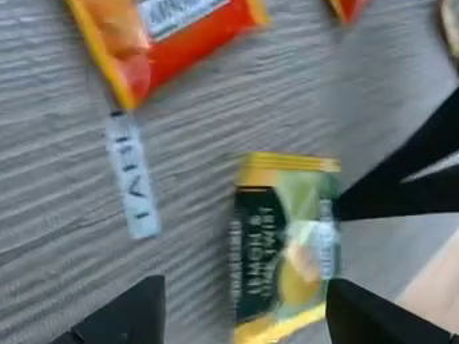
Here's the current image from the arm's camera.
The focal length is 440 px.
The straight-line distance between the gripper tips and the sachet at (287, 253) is 5 cm.
